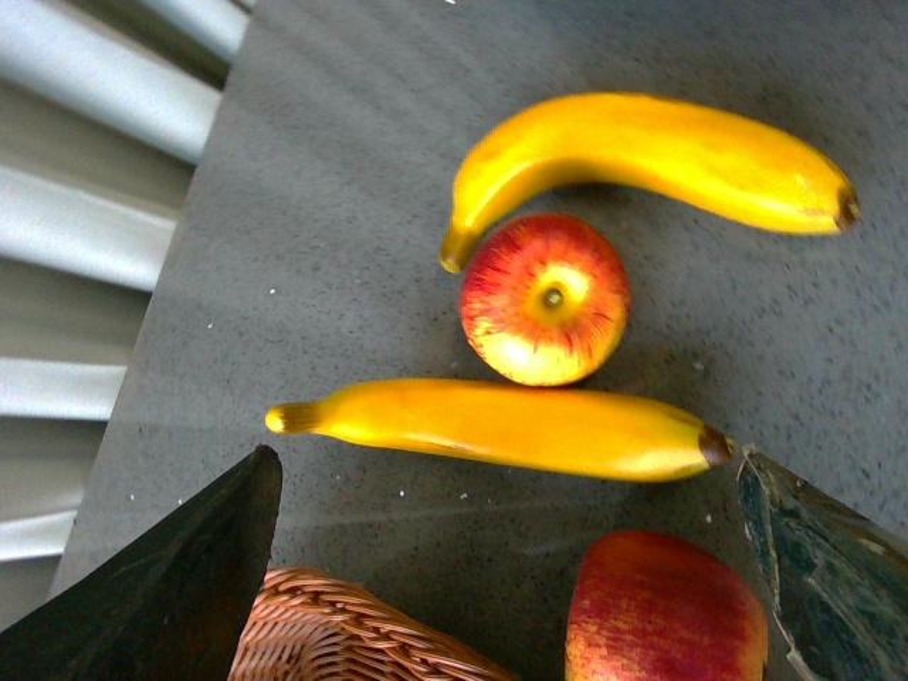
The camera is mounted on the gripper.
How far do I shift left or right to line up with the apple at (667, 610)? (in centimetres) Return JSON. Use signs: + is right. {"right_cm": 5.9}
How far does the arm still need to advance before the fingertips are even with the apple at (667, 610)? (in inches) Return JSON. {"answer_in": 1.4}
